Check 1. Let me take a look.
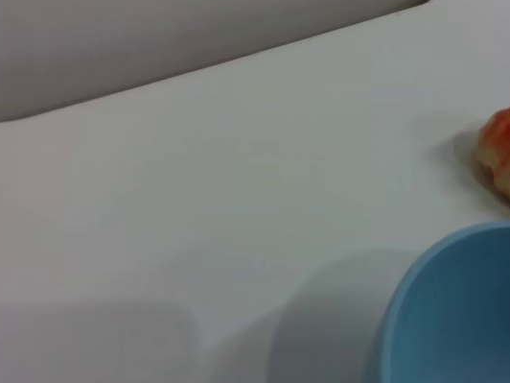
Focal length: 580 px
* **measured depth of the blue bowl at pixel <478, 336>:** 9.1 inches
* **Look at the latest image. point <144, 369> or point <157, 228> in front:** Point <144, 369>
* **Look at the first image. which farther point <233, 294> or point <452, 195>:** Point <452, 195>
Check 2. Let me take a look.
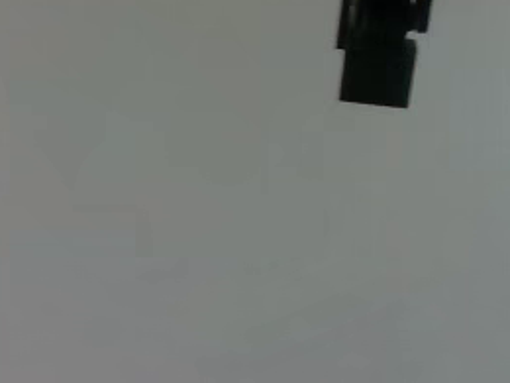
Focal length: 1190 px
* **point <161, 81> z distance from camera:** 25.4 inches
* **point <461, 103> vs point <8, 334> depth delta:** 4.8 inches
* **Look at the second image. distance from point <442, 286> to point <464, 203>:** 2.1 inches
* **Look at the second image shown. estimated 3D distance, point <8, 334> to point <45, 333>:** 0.7 inches
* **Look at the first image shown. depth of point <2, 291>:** 9.0 inches
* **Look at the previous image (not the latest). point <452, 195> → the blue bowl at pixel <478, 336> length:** 4.1 inches
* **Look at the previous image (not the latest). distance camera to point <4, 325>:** 8.7 inches
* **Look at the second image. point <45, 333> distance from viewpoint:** 21.0 inches
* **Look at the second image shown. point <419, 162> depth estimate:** 24.4 inches
